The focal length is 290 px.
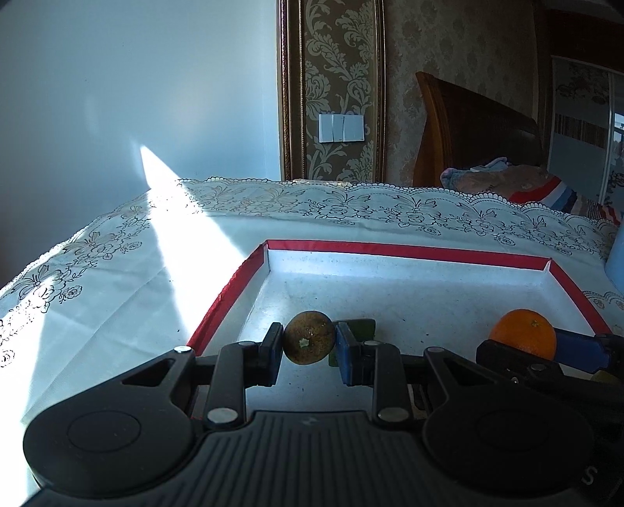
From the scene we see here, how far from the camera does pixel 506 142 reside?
1375 millimetres

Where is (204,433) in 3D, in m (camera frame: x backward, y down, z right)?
(-0.055, 0.040, -0.024)

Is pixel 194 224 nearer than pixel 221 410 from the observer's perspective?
No

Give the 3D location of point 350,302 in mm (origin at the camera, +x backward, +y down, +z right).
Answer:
(-245, 37, 35)

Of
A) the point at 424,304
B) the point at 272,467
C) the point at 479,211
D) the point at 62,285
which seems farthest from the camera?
the point at 479,211

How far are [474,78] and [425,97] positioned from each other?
1.834 feet

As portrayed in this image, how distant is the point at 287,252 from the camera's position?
0.277 m

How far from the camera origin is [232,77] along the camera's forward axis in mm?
669

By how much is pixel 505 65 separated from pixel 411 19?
1059mm

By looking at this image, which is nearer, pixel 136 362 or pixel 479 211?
pixel 136 362

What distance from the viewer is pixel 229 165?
0.786 m

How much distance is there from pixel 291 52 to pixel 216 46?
8.25 inches

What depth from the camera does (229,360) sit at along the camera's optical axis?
0.090m

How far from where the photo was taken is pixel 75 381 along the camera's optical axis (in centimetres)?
15.4

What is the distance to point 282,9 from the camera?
57.5cm

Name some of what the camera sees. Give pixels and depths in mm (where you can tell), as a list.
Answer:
- small brown round fruit (309,343): 139 mm
- white lace-patterned tablecloth (98,281)

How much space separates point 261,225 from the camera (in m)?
0.393

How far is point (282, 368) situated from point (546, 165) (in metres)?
3.550
